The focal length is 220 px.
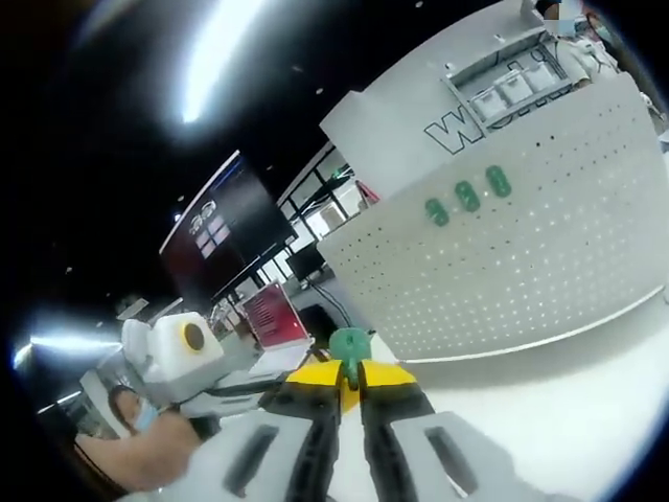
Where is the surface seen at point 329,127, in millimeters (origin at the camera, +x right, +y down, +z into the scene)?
(-266, -1829, 2733)

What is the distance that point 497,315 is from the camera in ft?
1.029

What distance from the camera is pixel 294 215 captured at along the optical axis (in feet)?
16.234

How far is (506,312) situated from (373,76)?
3.137 metres

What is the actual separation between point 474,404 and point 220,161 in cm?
315.6

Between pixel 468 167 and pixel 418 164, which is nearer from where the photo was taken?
pixel 468 167

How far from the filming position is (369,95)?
2.334 metres

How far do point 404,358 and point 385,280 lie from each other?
24.1 cm

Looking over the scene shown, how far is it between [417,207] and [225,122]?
2463 millimetres

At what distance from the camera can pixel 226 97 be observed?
147.0cm

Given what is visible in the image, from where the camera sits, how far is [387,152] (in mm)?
2571

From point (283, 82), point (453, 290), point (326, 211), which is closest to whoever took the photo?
point (453, 290)

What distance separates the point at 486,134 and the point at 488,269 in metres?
1.914

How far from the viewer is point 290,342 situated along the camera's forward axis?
76.4 cm

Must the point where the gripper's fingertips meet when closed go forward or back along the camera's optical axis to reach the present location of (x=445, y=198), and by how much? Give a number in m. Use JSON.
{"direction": "forward", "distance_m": 0.154}

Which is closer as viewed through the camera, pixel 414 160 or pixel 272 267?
pixel 414 160

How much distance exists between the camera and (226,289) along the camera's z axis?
69.1cm

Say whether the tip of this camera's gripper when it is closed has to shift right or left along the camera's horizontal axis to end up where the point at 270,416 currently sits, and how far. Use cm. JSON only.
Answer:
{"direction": "left", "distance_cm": 3.5}

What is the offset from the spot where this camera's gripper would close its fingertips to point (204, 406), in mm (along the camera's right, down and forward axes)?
(-110, 47, -27)

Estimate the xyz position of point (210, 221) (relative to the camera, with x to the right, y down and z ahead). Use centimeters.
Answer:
(-46.7, -12.0, 63.8)

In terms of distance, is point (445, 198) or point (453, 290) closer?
point (445, 198)

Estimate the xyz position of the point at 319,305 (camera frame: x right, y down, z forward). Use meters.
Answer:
(-0.349, 0.586, 2.583)

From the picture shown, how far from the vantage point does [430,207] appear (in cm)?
30.2

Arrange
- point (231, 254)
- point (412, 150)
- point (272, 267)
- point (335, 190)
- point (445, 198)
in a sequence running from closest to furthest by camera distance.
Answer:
point (445, 198), point (231, 254), point (412, 150), point (335, 190), point (272, 267)

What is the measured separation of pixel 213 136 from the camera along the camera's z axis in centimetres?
185.1

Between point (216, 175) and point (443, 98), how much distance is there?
2.621 meters

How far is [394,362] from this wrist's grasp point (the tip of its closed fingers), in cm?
49.0
